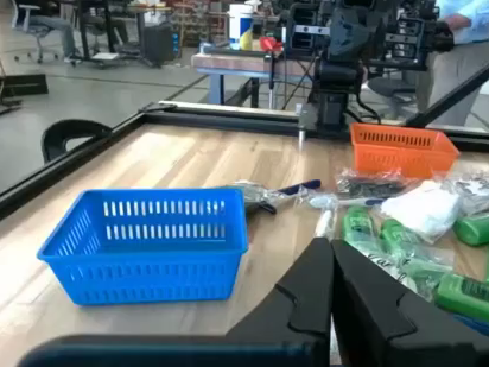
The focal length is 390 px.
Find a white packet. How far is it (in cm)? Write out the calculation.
Position in the image: (430, 206)
Endpoints: (403, 193), (452, 224)
Apparent size = sqrt((452 - 403)^2 + (224 - 193)^2) = 58 px
Actual size: about 6.9 cm
Distance from the camera = focal length * actual size / apparent size = 390 * 6.9 / 58 = 46.4 cm
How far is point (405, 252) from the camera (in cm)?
38.5
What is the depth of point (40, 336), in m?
0.28
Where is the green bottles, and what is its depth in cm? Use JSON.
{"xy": [484, 298], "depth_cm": 32.6}
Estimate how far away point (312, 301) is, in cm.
6.9
